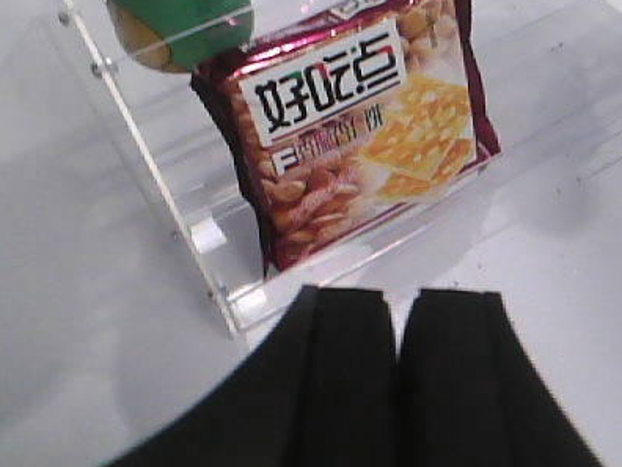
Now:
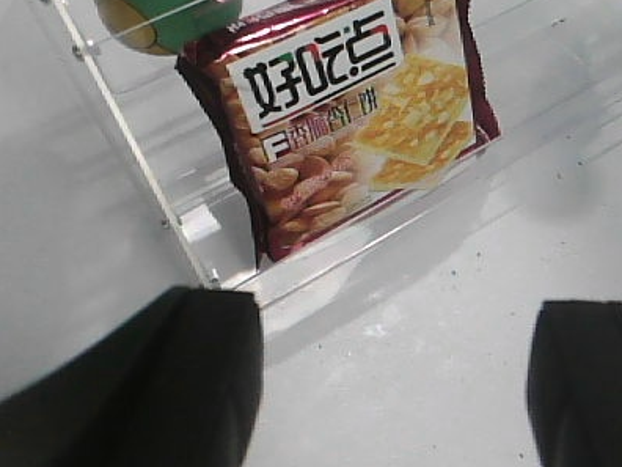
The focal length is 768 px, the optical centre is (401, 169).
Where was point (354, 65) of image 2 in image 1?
[360, 83]
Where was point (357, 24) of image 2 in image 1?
[363, 45]
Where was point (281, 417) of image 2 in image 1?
hidden
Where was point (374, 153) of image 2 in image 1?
[379, 167]
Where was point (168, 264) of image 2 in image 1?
[178, 274]
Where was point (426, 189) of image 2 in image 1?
[429, 203]
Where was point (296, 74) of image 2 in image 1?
[304, 91]
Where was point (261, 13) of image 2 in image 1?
[272, 34]
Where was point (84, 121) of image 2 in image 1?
[97, 140]
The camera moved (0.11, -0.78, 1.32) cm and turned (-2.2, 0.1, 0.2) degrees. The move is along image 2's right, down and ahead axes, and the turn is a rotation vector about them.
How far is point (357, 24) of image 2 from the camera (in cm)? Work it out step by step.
Same point in image 1: (363, 45)
Lens distortion: small
With the camera's turn undone = (363, 45) rotated by (2.2, -0.1, -0.2) degrees = (361, 15)
Parallax in y = 15 - 24 = -9 px, too small to triangulate
Depth by eye ~ 33.8 cm
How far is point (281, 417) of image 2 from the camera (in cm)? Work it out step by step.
Same point in image 1: hidden, so can't triangulate
Depth by eye ~ 35.4 cm
